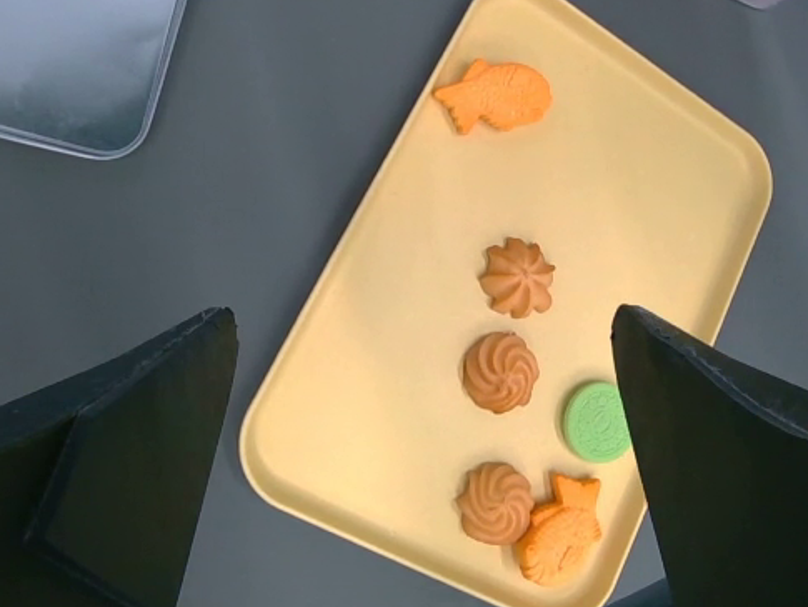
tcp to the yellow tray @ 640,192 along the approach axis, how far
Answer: 18.8 centimetres more.
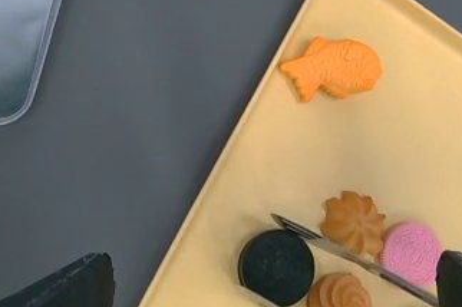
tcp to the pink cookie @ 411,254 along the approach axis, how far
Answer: 12.2 centimetres more.
